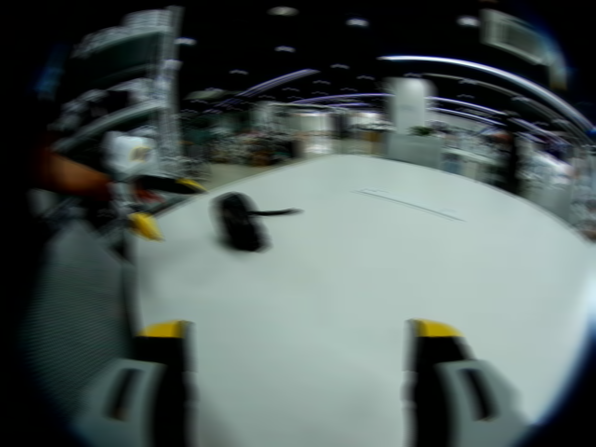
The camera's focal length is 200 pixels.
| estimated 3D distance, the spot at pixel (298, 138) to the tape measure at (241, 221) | 5.575 m |
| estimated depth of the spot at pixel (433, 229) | 0.331 m |
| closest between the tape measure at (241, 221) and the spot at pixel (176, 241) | the tape measure at (241, 221) |
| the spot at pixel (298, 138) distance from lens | 5.209 m |
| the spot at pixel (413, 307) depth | 0.191 m |
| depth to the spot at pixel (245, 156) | 4.835 m |
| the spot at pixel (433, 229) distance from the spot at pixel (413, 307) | 0.214 m |
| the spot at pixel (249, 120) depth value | 5.357 m |
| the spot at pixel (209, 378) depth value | 0.134 m |
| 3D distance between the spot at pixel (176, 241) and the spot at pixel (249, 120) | 6.259 m |
